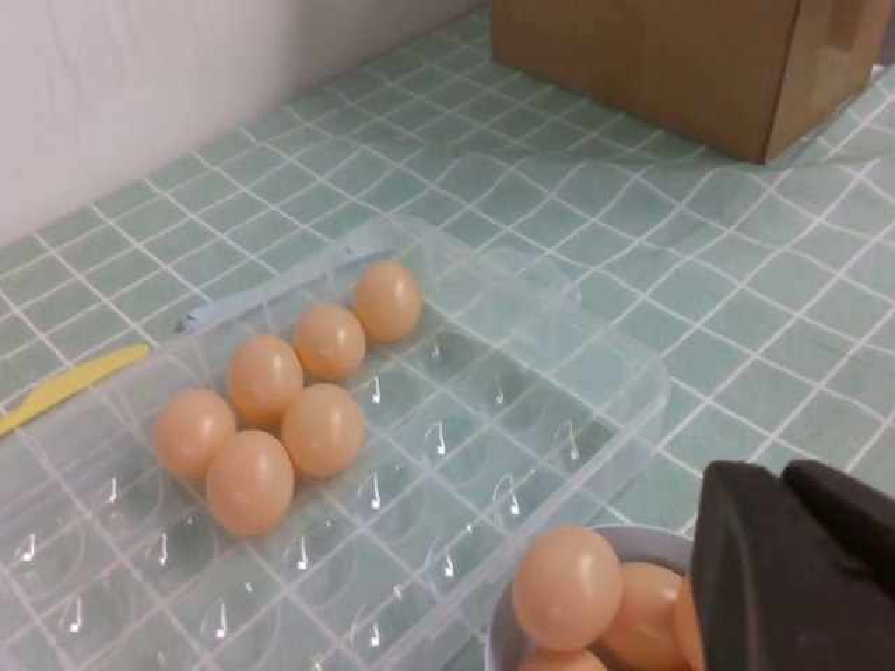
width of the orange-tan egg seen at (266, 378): 4 centimetres
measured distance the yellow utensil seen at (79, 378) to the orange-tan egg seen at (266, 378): 14 centimetres
